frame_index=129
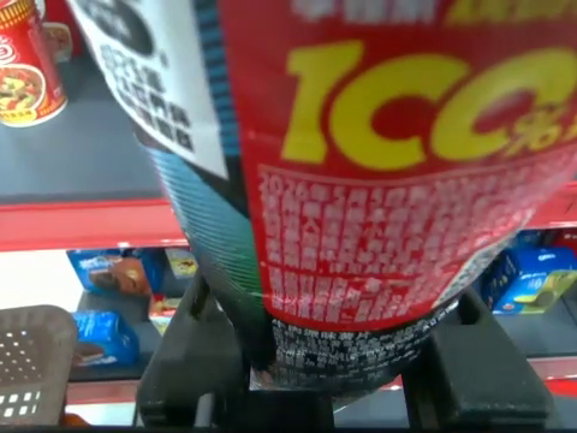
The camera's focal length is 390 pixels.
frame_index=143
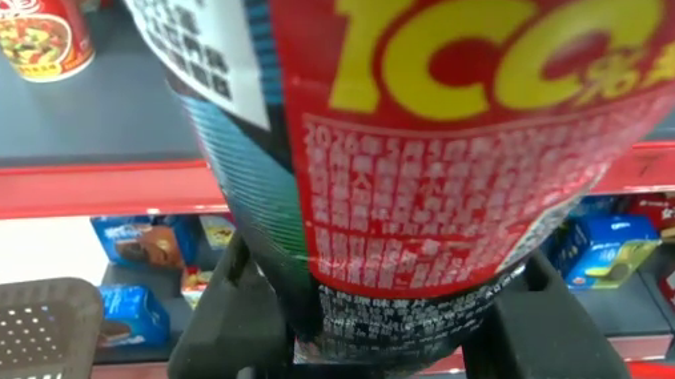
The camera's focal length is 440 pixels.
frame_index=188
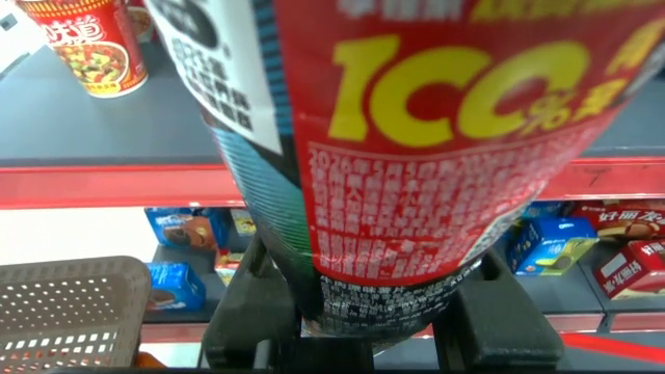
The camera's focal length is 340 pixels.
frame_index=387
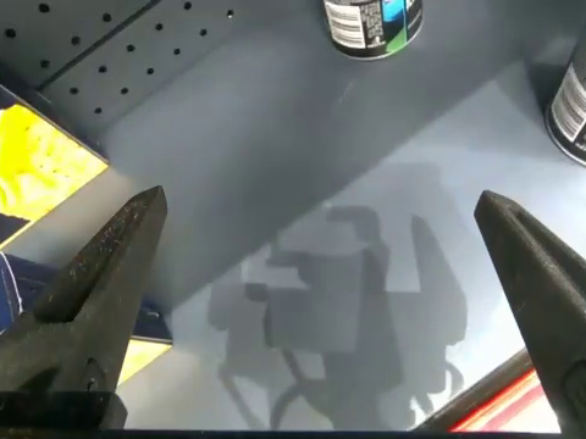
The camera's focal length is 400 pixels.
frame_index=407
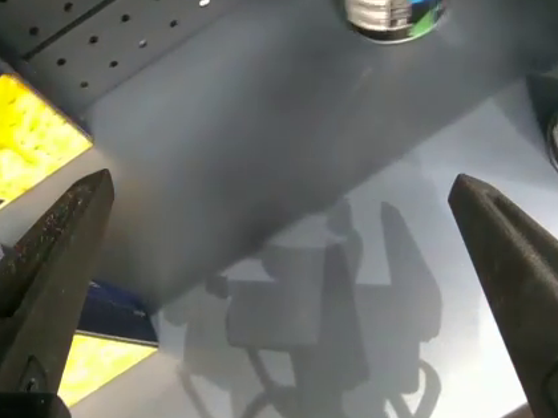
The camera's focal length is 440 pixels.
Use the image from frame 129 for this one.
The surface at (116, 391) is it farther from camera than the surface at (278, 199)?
Yes.

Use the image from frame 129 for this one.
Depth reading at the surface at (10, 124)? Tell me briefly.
Maybe 32.5 centimeters.

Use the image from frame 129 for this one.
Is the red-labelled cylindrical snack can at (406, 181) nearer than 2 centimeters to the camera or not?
No.

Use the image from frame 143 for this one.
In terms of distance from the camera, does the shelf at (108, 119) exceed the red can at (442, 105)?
Yes.

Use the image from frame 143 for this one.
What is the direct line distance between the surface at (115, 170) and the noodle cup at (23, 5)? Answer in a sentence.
It comes to 13.2 centimeters.

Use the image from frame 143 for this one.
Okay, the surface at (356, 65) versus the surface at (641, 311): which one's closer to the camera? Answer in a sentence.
That would be the surface at (356, 65).

